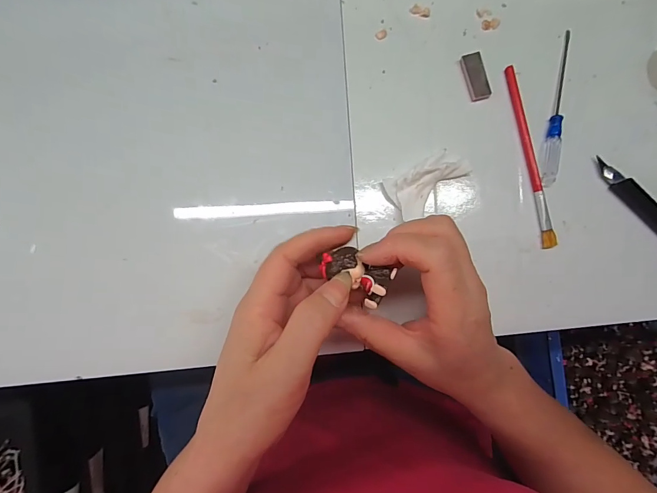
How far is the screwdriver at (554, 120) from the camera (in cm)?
28.6
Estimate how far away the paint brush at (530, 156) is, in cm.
28.6
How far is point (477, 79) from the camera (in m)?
0.278
